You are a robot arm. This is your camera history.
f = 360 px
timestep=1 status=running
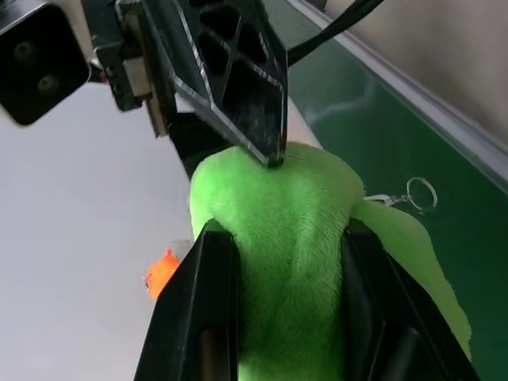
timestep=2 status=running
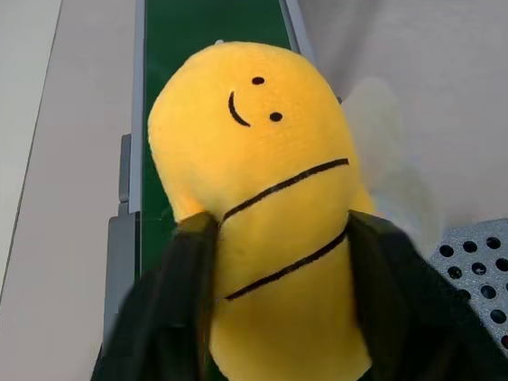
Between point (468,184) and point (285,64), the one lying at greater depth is point (468,184).
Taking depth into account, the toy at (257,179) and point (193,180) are 1.9 centimeters apart.
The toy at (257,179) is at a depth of 8.7 centimeters.
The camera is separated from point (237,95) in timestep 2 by 9.4 centimeters.
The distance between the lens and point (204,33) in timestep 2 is 19.1 centimeters.
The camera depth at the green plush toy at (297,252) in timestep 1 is 7.7 centimeters.
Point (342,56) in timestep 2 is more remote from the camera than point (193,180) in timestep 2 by 15.6 centimeters.
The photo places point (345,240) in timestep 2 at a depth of 9.1 centimeters.
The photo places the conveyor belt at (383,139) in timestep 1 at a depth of 23.5 centimeters.
